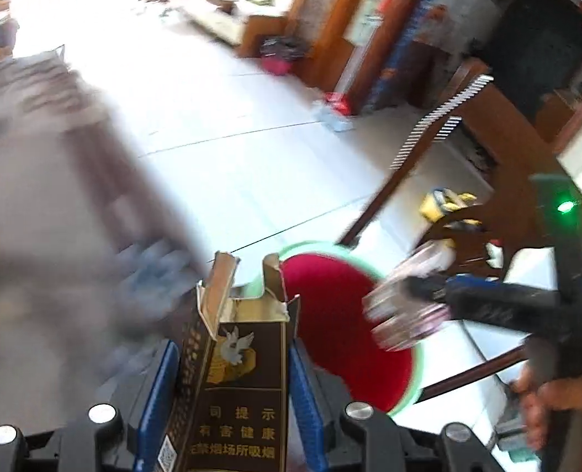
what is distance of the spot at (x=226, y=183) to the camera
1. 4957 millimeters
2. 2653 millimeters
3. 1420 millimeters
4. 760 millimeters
3
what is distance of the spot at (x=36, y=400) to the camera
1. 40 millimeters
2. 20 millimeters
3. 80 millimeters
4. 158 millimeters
4
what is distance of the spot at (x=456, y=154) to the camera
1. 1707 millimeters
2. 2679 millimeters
2
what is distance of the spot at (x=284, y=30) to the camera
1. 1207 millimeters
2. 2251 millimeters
2
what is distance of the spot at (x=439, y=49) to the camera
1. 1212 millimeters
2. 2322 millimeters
2
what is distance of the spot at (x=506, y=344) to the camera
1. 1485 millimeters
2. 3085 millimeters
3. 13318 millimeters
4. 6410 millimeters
1
